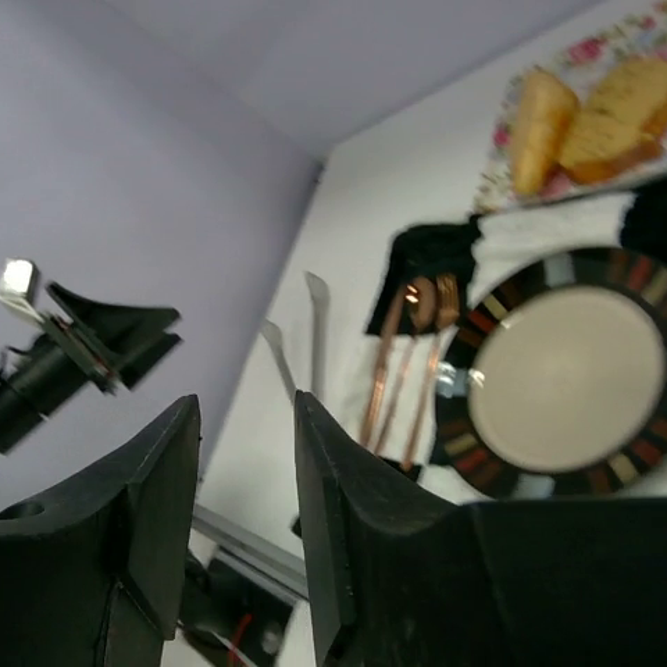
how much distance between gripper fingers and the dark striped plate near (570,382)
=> about 37.4 centimetres
